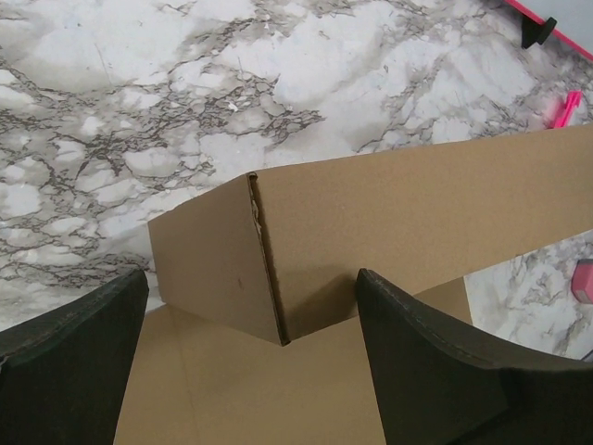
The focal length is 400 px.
the point at (181, 209) depth value (metres): 0.204
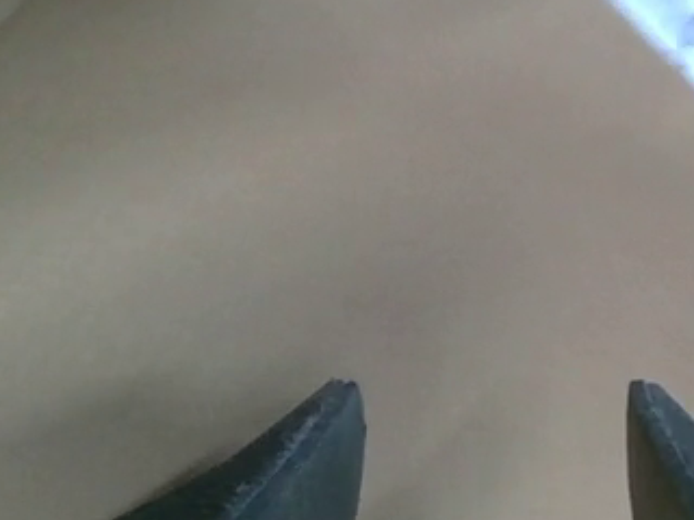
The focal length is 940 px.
the point at (70, 74) depth value (metres): 0.194
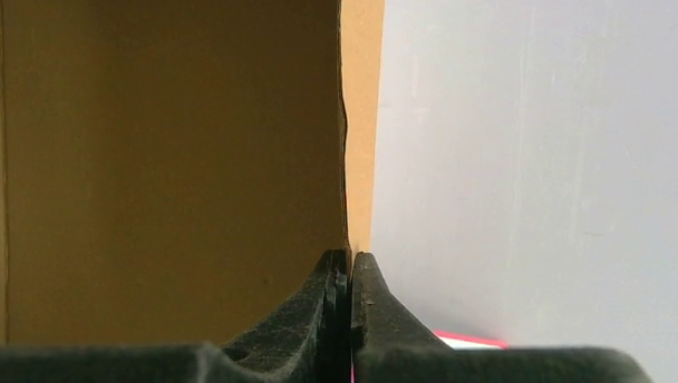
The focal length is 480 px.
the point at (143, 300) depth value (metres): 0.210
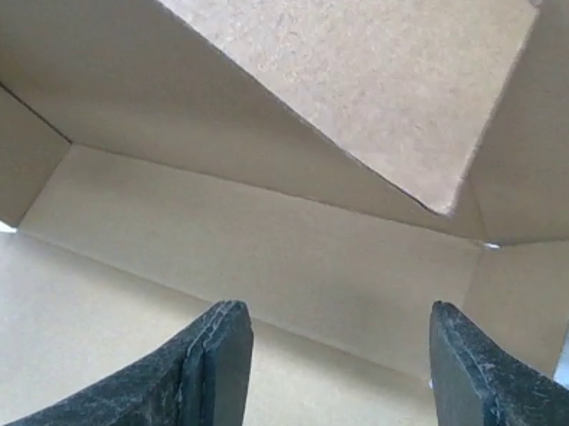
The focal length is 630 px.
the point at (225, 340) depth value (metres): 0.120
